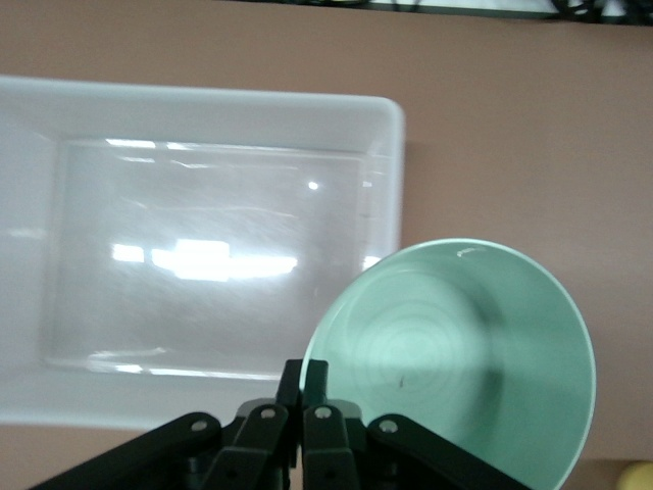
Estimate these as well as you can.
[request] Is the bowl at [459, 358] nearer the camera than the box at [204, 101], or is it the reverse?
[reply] the bowl
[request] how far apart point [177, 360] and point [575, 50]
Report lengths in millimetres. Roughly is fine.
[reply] 490 millimeters
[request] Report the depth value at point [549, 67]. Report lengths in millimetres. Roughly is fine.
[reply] 388 millimeters
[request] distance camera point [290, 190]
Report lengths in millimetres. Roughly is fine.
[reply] 374 millimeters
